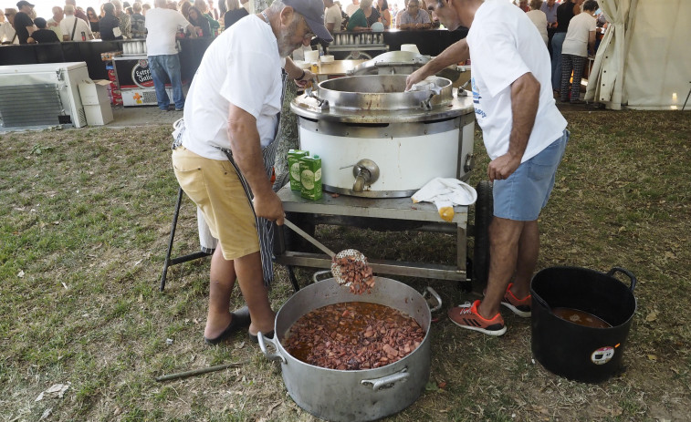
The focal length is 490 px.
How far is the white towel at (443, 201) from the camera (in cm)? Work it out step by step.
Edges: (411, 199), (477, 194)
Real size ≈ 36.6 cm
Apparent size = √((477 - 411)² + (199 - 194)²) = 66 px
Distance = focal length × real size / apparent size = 490 × 36.6 / 66 = 271.7 cm
